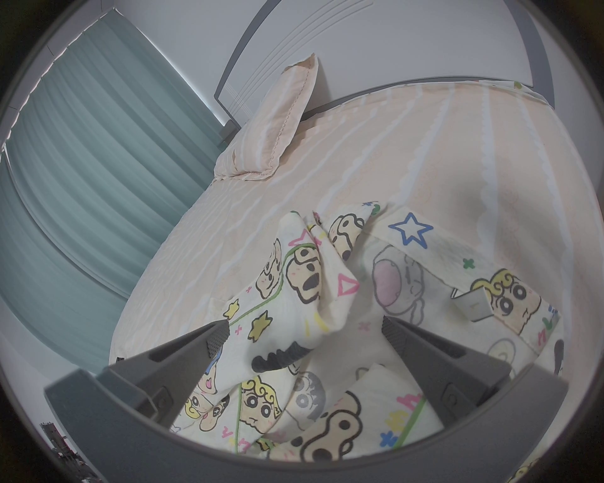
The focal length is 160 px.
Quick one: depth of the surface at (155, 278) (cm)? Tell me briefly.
Depth: 47.3 cm.
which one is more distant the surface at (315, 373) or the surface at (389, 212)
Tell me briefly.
The surface at (389, 212), I'd say.
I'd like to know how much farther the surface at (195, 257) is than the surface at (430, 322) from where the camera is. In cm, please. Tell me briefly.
Looks like 24.2 cm.
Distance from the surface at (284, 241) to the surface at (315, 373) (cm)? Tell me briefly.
Best guess: 9.1 cm.
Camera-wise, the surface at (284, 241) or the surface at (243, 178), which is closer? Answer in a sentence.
The surface at (284, 241) is in front.
